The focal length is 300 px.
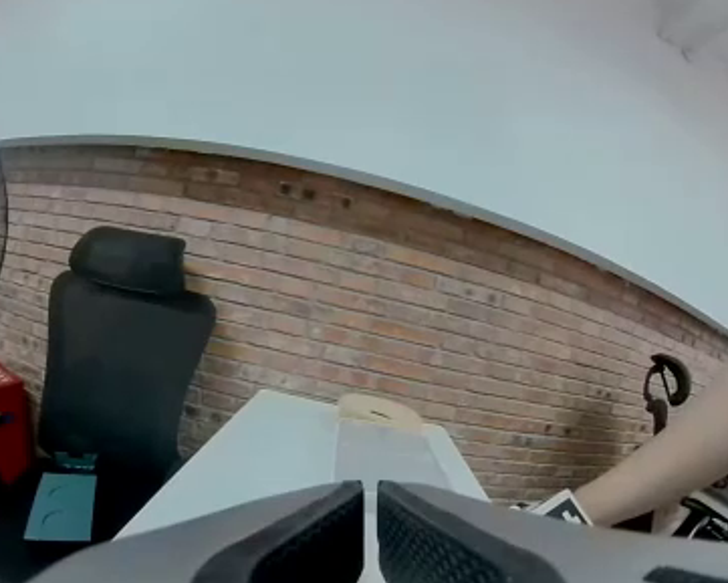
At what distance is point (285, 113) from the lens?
81.0cm

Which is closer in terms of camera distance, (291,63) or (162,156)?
(291,63)

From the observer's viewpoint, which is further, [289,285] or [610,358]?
[610,358]

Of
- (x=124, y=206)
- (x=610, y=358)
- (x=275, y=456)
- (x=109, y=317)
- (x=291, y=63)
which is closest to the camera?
(x=275, y=456)

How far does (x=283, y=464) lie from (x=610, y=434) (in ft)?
4.480

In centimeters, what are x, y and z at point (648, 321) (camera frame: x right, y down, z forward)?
(124.5, 9.7, 104.0)

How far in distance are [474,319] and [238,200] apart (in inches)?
33.72

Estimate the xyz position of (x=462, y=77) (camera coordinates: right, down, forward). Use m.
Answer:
(0.305, -0.682, 0.852)

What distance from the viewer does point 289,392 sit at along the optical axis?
3.025 ft

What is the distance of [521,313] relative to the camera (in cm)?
98.8

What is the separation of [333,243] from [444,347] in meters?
0.491

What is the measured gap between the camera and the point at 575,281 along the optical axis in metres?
1.008

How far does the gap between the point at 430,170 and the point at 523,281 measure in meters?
0.498

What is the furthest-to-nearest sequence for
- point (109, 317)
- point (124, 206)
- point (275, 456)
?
point (124, 206) > point (109, 317) > point (275, 456)

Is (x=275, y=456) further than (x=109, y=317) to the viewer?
No

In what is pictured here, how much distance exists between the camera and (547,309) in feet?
3.268

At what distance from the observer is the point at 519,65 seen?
2.851ft

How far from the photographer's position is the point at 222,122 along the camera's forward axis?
0.796 meters

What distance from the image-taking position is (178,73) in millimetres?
785

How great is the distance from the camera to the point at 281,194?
93.6 centimetres

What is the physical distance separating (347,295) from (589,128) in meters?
1.047

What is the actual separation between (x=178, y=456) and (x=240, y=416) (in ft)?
0.919

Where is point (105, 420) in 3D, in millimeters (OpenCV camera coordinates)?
(-726, 339, 652)
